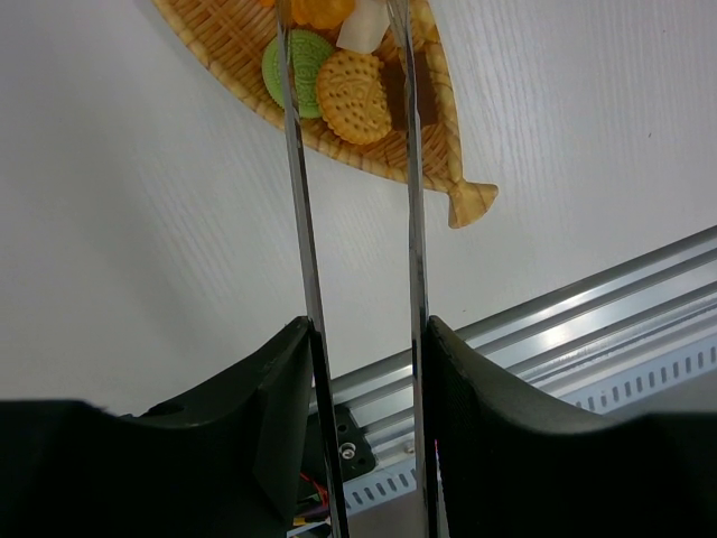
Question: How far away from the viewer does the spot at column 651, row 93 sit, in centimeters? A rough figure will do. Just the number.
Answer: 28

Question: Estimate the distance from the camera to the spot at column 664, row 381. Measure in centimeters. A rough figure will do. Just the number.
Answer: 38

Question: Of the spot at column 203, row 385 and the spot at column 73, row 38, which lies nearer to the camera?
Answer: spot at column 203, row 385

